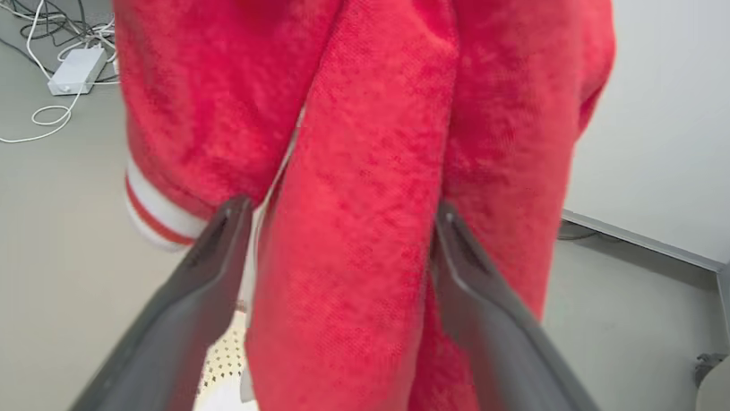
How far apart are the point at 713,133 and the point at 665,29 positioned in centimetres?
15.2

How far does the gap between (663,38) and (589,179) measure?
0.722 ft

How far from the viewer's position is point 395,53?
0.281 feet

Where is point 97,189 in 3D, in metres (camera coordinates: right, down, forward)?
(-0.509, -0.030, 0.795)

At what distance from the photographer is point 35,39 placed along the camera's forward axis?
121.8 centimetres

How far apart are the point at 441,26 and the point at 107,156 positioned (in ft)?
3.133

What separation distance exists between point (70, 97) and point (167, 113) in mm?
1172

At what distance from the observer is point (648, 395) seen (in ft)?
1.943

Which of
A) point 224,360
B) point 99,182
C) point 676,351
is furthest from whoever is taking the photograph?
point 99,182

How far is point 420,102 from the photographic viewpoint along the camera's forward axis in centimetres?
8.8

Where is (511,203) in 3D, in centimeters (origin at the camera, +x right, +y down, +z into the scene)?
(3.2, 0.0, 9.9)

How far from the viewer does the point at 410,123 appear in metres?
0.089

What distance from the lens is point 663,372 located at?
2.026 ft

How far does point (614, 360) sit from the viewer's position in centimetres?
62.5

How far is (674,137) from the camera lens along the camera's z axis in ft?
1.906

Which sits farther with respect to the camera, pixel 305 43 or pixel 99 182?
pixel 99 182

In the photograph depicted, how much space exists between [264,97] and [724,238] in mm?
762

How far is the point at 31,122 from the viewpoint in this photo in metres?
0.933

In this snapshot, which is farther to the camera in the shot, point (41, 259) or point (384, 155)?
point (41, 259)

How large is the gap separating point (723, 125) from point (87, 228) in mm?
952

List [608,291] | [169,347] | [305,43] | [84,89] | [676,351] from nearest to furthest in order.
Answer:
[169,347] → [305,43] → [676,351] → [608,291] → [84,89]

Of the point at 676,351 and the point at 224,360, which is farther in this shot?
the point at 676,351

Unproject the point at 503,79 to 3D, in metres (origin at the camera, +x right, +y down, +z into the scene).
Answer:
(0.028, -0.026, 0.090)
